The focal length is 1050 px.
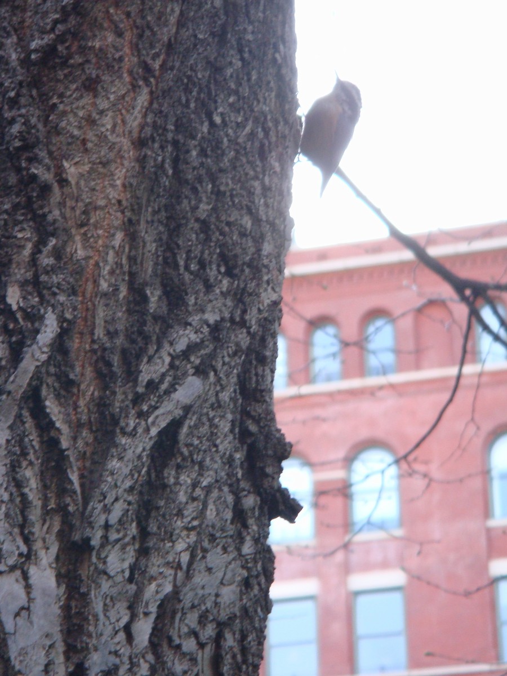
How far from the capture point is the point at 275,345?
57.5 inches

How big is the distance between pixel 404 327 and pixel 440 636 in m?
5.04

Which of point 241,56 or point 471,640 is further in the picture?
point 471,640

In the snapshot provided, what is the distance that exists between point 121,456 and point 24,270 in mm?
258

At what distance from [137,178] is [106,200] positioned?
0.05 metres

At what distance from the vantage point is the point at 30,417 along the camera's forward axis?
49.0 inches

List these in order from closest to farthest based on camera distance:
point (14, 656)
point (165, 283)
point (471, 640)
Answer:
1. point (14, 656)
2. point (165, 283)
3. point (471, 640)

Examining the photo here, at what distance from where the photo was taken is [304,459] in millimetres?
17641

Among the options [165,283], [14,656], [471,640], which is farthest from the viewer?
[471,640]

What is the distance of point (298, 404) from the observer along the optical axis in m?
18.5

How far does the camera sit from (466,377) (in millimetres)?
17859

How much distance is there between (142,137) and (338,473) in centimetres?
1580

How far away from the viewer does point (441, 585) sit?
15.9 m

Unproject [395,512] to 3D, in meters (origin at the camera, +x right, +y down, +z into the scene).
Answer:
(2.29, 2.82, 17.08)

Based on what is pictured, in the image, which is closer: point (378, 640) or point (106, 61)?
point (106, 61)

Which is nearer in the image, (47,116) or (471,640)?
(47,116)

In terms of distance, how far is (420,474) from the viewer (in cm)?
505

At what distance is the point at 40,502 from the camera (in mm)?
1217

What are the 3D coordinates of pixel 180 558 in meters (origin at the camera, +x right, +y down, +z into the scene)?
(-0.09, 0.26, 1.25)

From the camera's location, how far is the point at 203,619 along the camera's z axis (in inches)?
48.9

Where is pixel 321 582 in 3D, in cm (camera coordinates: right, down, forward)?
(108, 385, 1662)

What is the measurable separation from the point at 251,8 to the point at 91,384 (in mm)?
627

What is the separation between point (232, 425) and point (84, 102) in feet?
1.54
